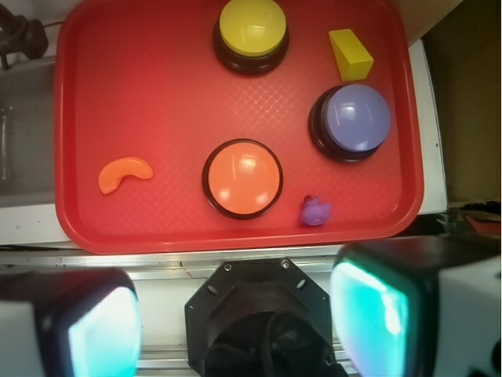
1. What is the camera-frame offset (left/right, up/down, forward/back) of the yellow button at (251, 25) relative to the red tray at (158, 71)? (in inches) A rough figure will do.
right 4 inches, up 1 inch, back 1 inch
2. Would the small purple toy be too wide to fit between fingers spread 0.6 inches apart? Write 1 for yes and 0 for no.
1
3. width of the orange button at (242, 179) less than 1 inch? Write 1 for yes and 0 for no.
0
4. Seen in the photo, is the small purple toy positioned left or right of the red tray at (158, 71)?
right
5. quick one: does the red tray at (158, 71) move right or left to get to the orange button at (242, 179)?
right
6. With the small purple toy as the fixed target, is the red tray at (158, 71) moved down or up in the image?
down
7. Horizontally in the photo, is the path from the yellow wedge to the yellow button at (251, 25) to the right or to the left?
left
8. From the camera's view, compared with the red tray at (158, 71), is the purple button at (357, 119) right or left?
right
